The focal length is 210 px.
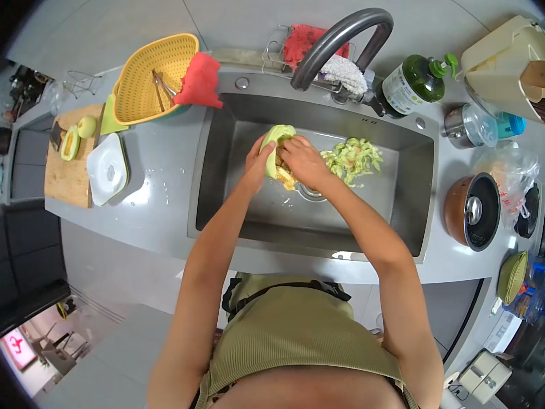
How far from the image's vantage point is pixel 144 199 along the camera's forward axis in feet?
1.65

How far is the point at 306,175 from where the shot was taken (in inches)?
16.55

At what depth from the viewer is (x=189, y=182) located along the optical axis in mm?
497

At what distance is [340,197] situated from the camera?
0.38 meters

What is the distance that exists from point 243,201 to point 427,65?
18.91 inches

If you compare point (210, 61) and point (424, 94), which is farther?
point (210, 61)

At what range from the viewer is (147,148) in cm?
49.4

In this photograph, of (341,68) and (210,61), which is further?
(210,61)

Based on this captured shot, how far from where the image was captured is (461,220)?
14.97 inches

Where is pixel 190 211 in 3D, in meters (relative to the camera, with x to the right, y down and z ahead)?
(-0.206, 0.018, 0.499)

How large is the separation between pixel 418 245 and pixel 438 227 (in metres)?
0.09

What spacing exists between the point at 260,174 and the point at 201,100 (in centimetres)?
21.7

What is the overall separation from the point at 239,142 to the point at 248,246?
453 mm

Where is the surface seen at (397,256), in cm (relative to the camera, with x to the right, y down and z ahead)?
(19.7, 8.4, 28.3)

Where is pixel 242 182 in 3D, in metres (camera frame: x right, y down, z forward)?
(-0.061, -0.044, 0.425)

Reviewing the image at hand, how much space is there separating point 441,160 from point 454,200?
13.7cm

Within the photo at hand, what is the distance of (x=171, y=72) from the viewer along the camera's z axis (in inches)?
18.21

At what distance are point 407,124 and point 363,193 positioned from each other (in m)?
0.29

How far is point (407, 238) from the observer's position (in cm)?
56.0

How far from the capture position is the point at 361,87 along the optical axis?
1.037 ft
